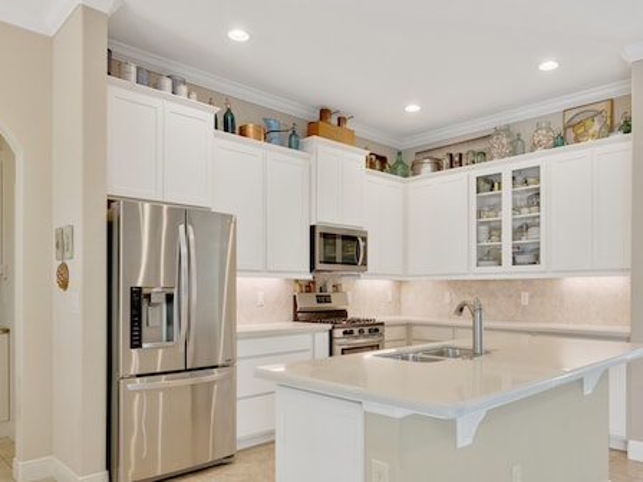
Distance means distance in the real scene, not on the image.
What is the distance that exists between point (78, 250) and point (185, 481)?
1.62m

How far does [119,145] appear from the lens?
139 inches

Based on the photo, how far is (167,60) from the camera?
4.20m

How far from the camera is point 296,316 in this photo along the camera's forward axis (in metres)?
4.99

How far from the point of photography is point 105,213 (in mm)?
3311

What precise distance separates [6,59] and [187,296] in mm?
1873

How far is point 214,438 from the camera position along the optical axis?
3564 mm

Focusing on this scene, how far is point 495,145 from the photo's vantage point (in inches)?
203

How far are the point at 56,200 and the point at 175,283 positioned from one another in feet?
3.20

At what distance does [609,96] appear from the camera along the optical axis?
4485mm

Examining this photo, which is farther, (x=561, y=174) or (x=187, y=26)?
(x=561, y=174)

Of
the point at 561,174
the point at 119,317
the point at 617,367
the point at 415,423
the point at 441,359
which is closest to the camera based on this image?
the point at 415,423

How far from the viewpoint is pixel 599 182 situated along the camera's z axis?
4238mm

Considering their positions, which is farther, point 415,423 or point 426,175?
point 426,175

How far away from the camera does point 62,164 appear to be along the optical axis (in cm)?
352

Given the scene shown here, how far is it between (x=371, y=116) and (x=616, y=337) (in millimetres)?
3156

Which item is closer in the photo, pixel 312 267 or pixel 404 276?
pixel 312 267

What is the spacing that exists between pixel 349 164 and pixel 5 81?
281 cm

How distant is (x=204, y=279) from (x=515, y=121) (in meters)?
3.47

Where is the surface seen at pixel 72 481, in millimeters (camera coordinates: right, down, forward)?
(-1514, 1471, 3186)

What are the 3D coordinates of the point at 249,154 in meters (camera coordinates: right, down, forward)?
(-0.60, -0.72, 4.44)

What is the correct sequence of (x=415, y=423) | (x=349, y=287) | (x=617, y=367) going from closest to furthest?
(x=415, y=423) < (x=617, y=367) < (x=349, y=287)

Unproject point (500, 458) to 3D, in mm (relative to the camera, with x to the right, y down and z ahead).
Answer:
(748, 910, 2073)
